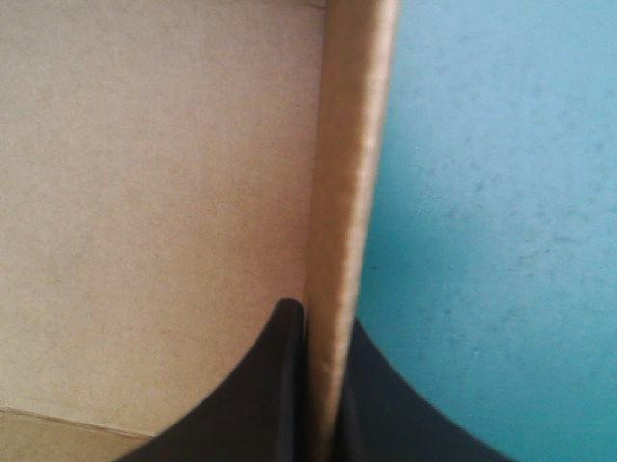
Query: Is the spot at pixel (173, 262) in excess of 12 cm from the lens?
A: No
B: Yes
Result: B
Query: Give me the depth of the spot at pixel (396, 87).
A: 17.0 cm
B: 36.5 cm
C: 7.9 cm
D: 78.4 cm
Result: A
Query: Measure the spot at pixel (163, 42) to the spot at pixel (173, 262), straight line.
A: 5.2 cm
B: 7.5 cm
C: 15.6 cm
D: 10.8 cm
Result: B
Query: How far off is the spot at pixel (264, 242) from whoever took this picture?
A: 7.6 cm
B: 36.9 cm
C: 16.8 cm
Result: C
